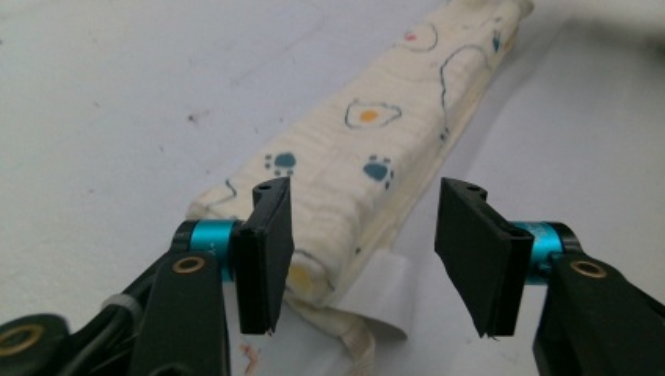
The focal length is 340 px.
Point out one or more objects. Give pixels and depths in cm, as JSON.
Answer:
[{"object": "small white label", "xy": [377, 292], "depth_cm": 14.3}]

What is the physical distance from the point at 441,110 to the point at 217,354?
0.579 ft

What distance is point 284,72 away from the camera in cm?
23.5

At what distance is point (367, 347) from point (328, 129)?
0.335 ft

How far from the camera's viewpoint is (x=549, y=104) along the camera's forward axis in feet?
0.799

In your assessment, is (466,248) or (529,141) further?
(529,141)

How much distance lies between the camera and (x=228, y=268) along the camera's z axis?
7.7 centimetres

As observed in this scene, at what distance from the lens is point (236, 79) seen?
227mm

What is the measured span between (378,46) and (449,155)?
0.388 ft

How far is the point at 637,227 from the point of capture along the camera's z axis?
0.603ft

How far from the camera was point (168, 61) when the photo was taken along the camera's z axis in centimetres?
23.1

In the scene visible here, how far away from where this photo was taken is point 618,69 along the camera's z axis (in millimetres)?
281

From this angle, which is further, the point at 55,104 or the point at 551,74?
the point at 551,74

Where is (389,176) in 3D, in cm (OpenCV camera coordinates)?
(2.6, -0.6, 15.8)

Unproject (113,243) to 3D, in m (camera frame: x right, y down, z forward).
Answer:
(-0.097, 0.025, 0.150)

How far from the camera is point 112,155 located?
0.587 ft

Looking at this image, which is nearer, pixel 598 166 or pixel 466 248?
pixel 466 248

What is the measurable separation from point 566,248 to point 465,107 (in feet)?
0.526
